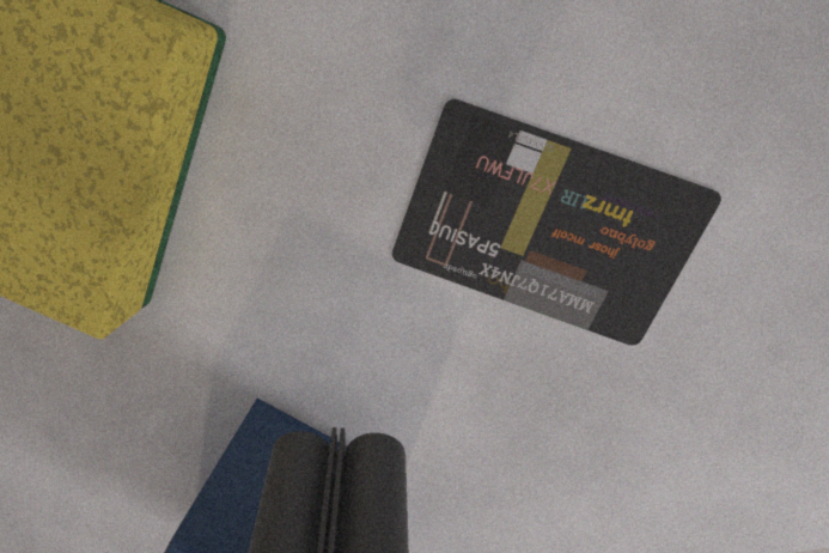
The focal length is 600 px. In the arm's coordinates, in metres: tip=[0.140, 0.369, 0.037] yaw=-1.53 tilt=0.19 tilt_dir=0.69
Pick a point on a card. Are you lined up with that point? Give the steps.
Card: at (550, 223)
Where the gripper would land: (380, 328)
Gap right in the image ~ 0.053 m
Gap up in the image ~ 0.040 m
Image right, in the arm's axes = (cos(yaw), sin(yaw)) = (cos(-1.53), sin(-1.53)) = (0.041, -0.999)
Image up, in the arm's axes = (-sin(yaw), cos(yaw)) = (0.999, 0.041)
Move = gap right * image right + gap up * image up = 0.053 * (0.041, -0.999) + 0.040 * (0.999, 0.041) = (0.042, -0.051) m
Goal = tip + move = (0.140, 0.369) + (0.042, -0.051) = (0.182, 0.318) m
Length of the move = sqrt(0.042**2 + (-0.051)**2) = 0.066 m
Lined up (within 0.02 m)? 0.066 >= 0.02, so no
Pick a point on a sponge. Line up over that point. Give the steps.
Sponge: at (63, 149)
Where the gripper would land: (380, 328)
Gap right in the image ~ -0.085 m
Gap up in the image ~ 0.062 m
Image right, in the arm's axes = (cos(yaw), sin(yaw)) = (cos(-1.53), sin(-1.53)) = (0.041, -0.999)
Image up, in the arm's axes = (-sin(yaw), cos(yaw)) = (0.999, 0.041)
Move = gap right * image right + gap up * image up = -0.085 * (0.041, -0.999) + 0.062 * (0.999, 0.041) = (0.058, 0.087) m
Goal = tip + move = (0.140, 0.369) + (0.058, 0.087) = (0.198, 0.456) m
Length of the move = sqrt(0.058**2 + 0.087**2) = 0.105 m
Lined up before moving (within 0.02 m)? 0.105 >= 0.02, so no
